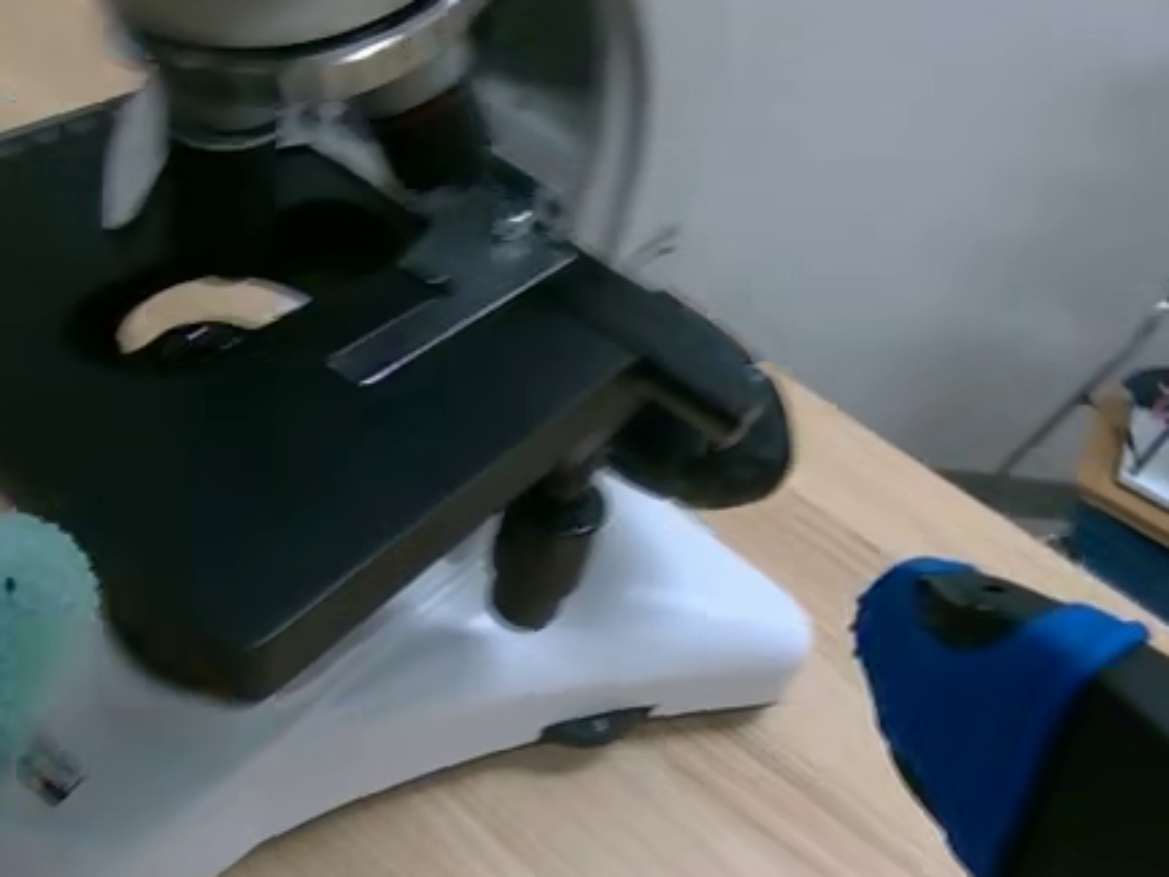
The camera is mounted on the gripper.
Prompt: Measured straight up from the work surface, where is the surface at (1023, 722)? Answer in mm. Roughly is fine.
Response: 258 millimeters

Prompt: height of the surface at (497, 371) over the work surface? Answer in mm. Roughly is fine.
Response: 187 millimeters

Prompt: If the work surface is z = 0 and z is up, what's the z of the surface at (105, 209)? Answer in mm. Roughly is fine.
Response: 188 millimeters

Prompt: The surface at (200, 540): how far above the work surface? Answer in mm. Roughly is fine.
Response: 185 millimeters

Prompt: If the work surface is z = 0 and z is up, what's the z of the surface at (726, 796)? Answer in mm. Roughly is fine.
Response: 0 millimeters

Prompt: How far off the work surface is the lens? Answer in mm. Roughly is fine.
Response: 325 millimeters

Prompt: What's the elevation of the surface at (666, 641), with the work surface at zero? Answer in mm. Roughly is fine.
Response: 51 millimeters

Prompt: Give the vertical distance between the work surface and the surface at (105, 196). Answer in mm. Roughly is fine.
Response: 189 millimeters

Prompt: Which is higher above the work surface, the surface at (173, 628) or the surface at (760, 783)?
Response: The surface at (173, 628)

